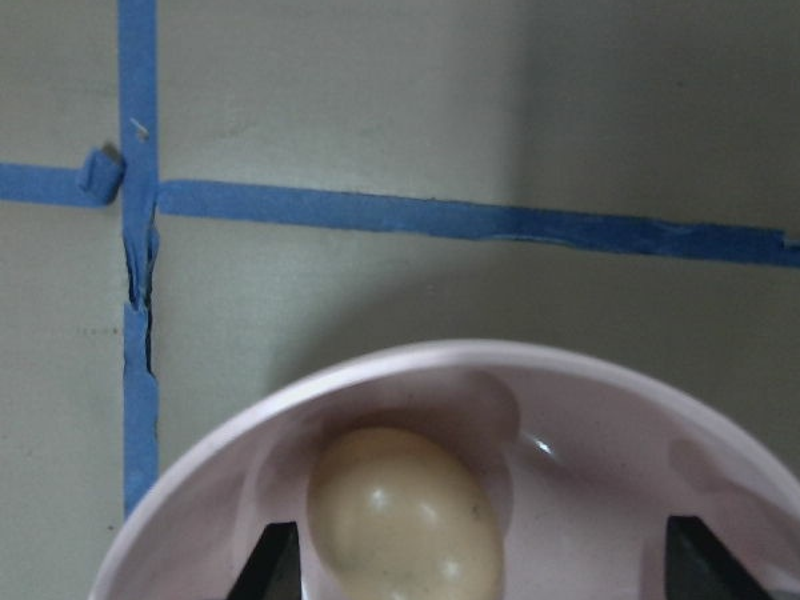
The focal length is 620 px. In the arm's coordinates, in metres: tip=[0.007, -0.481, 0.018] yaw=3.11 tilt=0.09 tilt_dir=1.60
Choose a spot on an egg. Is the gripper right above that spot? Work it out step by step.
Egg: pixel (404, 527)
Where the gripper would land: (478, 538)
Error right in the image ≈ -0.019 m
Error up in the image ≈ 0.007 m
Image right, in the arm's axes = (cos(yaw), sin(yaw)) = (cos(3.11), sin(3.11)) = (-1.000, 0.032)
Image up, in the arm's axes = (-sin(yaw), cos(yaw)) = (-0.032, -1.000)
Move = error right * image right + error up * image up = -0.019 * (-1.000, 0.032) + 0.007 * (-0.032, -1.000) = (0.019, -0.008) m
Target = tip + move = (0.007, -0.481) + (0.019, -0.008) = (0.026, -0.489) m
Distance to move = sqrt(0.019^2 + (-0.008)^2) = 0.021 m
Lined up (within 0.02 m)? 0.021 >= 0.02, so no
